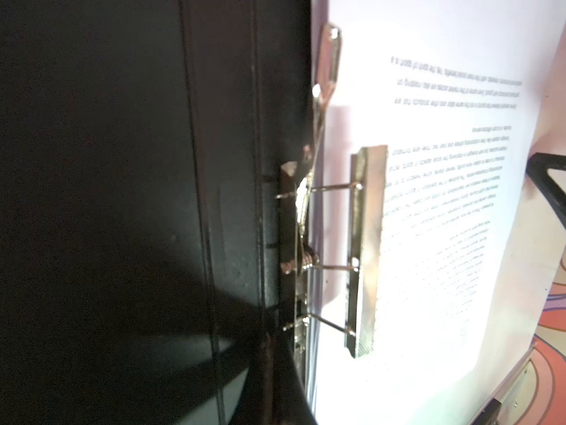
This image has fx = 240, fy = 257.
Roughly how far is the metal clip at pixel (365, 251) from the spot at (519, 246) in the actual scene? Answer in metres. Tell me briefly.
~0.281m
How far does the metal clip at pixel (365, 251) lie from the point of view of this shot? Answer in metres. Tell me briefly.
Approximately 0.095m.
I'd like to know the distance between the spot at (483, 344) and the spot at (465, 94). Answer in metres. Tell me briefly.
0.283m or so.
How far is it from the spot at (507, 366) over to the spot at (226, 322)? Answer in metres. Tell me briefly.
About 0.549m apart.
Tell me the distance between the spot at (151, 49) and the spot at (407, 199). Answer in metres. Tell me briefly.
Best guess: 0.119m.
